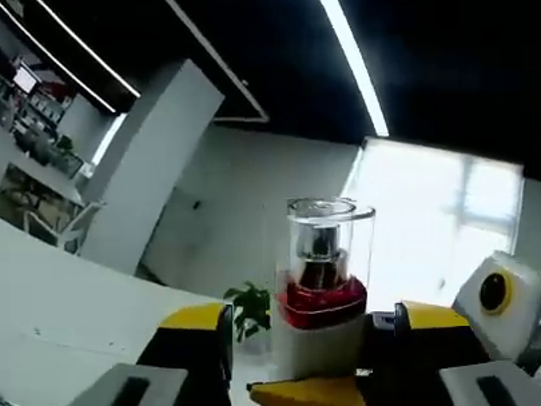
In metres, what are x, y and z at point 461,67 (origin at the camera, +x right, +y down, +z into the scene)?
(1.485, -1.061, 1.665)

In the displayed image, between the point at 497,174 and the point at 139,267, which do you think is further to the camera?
the point at 139,267

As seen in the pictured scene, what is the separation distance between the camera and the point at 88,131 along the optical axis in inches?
190.75

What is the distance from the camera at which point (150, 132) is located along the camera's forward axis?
2.786 m

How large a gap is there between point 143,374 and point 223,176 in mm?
3770

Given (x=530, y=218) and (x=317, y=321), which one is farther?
(x=530, y=218)

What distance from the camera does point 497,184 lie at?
203.9 centimetres

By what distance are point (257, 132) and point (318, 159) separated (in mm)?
1098

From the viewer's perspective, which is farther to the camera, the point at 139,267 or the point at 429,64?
the point at 139,267

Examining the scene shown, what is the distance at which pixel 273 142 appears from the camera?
362.1 cm

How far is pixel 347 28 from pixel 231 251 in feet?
8.329

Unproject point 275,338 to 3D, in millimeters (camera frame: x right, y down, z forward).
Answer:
(1, 63, 120)

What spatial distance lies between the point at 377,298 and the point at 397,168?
132.3 cm

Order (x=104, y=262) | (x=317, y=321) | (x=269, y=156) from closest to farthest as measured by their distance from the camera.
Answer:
(x=317, y=321) < (x=104, y=262) < (x=269, y=156)

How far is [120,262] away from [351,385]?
328.5cm

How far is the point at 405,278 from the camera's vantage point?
224.8 cm

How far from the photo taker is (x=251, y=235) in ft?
10.393

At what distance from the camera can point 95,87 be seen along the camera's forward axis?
4764mm

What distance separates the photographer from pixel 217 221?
11.435 ft

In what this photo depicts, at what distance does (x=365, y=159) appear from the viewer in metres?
2.913

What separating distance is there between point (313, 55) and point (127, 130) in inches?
85.15

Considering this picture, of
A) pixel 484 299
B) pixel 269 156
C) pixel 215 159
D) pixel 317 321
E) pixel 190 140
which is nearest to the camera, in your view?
pixel 317 321

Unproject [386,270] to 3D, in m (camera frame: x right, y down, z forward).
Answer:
(1.031, 0.632, 2.362)
